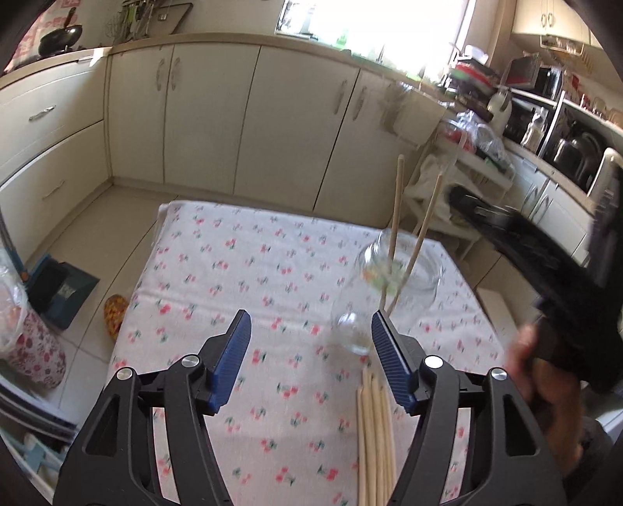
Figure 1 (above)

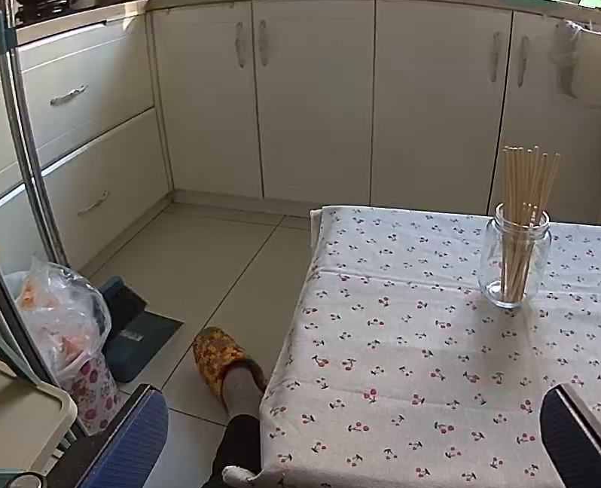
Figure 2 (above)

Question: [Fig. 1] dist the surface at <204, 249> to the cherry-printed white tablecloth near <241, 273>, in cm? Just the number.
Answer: 6

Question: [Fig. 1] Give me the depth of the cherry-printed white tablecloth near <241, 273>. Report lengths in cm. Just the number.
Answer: 28

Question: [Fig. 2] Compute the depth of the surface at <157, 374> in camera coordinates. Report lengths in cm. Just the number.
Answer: 104

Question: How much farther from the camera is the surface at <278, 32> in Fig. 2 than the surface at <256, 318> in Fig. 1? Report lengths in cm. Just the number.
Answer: 102

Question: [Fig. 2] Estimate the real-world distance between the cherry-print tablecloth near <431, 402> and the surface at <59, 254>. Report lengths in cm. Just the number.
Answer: 78

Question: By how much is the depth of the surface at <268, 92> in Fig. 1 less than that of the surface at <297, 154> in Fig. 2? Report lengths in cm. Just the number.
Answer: 73

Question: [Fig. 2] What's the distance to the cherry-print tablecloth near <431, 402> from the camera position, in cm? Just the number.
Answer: 42

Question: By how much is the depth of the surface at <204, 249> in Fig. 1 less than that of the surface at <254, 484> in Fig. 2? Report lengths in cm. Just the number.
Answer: 8

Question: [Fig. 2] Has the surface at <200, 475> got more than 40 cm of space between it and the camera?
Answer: yes

